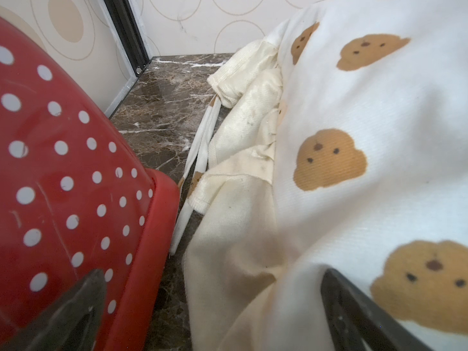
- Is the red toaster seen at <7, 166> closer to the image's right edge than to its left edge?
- no
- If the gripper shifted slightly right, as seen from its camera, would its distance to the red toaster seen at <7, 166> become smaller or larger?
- larger
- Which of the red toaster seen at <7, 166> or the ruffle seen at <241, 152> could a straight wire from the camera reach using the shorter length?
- the red toaster
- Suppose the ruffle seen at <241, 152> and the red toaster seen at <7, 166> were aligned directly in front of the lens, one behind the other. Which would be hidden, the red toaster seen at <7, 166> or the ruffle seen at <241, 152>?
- the ruffle
